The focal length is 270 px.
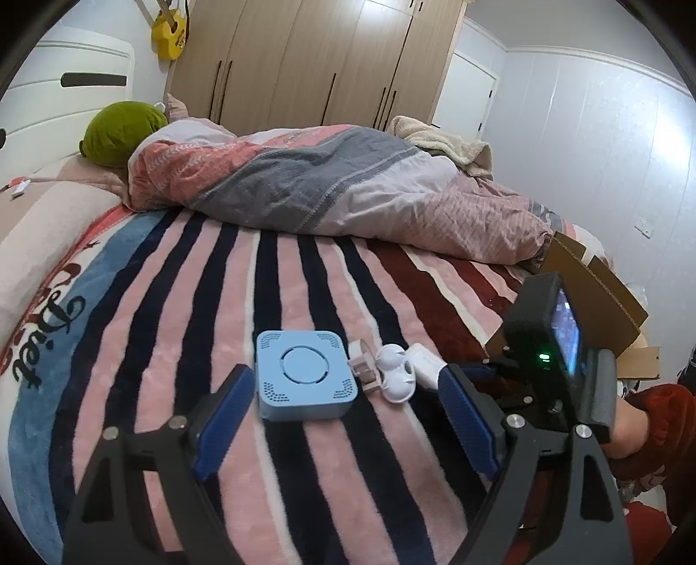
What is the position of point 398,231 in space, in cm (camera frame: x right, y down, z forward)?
(9.6, -11.8, 48.3)

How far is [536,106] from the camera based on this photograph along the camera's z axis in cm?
163.8

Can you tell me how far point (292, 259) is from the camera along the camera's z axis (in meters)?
0.390

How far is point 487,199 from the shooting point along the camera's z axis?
575 mm

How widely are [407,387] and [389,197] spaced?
13.66 inches

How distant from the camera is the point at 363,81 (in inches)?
60.33

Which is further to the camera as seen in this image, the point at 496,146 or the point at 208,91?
the point at 496,146

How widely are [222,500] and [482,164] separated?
1181 millimetres

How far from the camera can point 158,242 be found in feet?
1.112

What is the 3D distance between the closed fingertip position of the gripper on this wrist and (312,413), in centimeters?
9.0

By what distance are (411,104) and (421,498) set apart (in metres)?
2.358

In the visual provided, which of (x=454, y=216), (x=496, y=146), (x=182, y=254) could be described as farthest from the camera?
(x=496, y=146)

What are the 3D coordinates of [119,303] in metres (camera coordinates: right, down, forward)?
(-0.260, 0.010, 0.224)

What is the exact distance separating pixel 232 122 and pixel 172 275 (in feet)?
5.993

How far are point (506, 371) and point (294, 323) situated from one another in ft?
0.748

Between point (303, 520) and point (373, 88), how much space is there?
2.261m

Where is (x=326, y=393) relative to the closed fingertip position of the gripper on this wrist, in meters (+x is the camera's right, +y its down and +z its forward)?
(-0.016, 0.043, 0.068)

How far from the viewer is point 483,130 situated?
2.417 meters

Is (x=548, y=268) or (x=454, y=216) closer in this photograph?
(x=548, y=268)

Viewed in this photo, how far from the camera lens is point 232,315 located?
270 mm

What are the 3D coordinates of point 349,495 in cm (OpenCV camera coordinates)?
(0.2, 14.8, 15.6)

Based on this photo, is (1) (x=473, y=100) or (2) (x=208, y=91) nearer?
(2) (x=208, y=91)

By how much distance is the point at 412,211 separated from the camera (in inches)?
18.23

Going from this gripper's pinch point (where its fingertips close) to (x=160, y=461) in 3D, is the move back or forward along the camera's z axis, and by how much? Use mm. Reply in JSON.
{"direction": "back", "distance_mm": 80}

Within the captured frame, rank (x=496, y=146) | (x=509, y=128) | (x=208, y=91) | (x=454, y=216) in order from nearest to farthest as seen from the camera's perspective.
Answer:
(x=454, y=216), (x=208, y=91), (x=509, y=128), (x=496, y=146)

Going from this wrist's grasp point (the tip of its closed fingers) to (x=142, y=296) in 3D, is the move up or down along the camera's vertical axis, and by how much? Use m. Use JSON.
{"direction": "up", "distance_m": 0.032}

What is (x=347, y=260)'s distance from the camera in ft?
1.384
